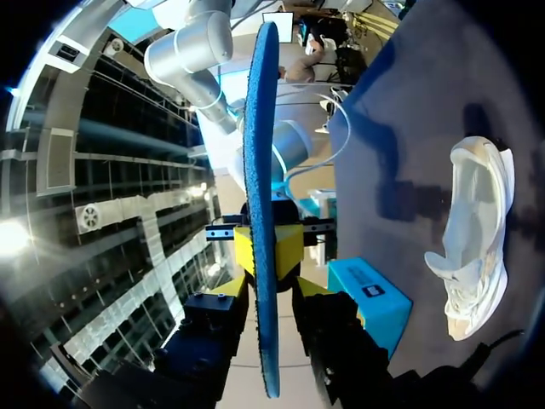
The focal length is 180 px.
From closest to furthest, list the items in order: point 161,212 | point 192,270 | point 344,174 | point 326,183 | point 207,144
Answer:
point 344,174
point 207,144
point 326,183
point 161,212
point 192,270

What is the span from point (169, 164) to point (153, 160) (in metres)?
0.776

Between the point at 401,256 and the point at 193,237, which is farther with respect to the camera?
the point at 193,237

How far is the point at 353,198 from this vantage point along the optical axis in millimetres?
692

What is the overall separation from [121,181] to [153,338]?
467.5 cm

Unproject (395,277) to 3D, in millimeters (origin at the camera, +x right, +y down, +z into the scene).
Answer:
(348, 191, 389)

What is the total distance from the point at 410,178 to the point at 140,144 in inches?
241.25

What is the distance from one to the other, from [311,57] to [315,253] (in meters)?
2.030

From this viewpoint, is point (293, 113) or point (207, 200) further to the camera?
point (207, 200)

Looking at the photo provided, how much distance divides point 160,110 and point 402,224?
703.8 cm

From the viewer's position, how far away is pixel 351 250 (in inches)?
29.50

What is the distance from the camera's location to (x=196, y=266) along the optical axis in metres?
7.018

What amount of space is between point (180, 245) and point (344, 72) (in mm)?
6874

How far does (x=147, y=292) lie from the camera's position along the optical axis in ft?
13.168

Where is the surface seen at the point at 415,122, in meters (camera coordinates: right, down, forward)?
(0.308, -0.185, 0.259)

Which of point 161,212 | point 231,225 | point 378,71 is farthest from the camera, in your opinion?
point 161,212

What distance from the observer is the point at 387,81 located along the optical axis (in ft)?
0.979

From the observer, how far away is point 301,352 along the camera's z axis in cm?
160.7

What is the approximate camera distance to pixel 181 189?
20.847 ft

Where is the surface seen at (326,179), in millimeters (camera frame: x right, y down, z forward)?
(720, -382, 2241)

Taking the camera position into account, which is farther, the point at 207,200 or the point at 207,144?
the point at 207,200

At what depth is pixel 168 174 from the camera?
18.385 ft

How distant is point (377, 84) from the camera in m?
0.348
